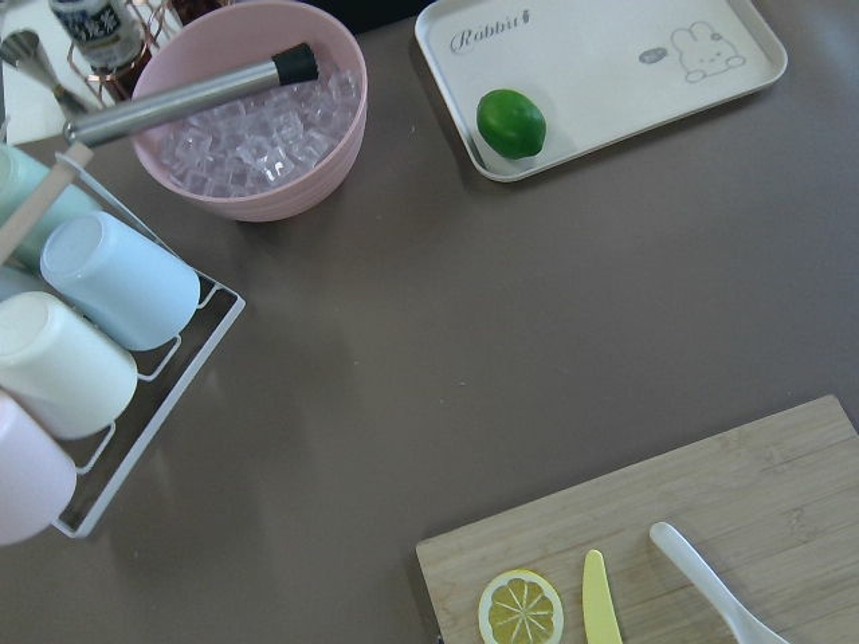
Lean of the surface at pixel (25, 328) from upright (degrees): 86°
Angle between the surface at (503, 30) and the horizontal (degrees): 0°
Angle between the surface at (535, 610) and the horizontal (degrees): 2°
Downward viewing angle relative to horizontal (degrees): 68°
